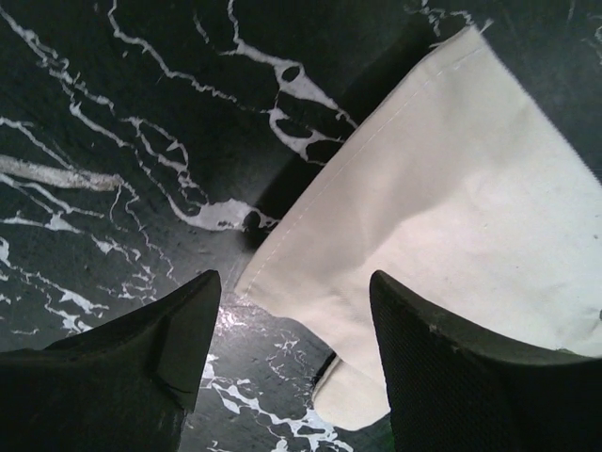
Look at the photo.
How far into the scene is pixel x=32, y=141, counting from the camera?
14.0 cm
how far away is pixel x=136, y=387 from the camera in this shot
7.4 cm
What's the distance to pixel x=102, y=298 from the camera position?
17.8 cm
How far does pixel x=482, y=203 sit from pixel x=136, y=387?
12.9 cm
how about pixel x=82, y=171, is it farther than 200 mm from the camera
no
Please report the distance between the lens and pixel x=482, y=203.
14.1 cm
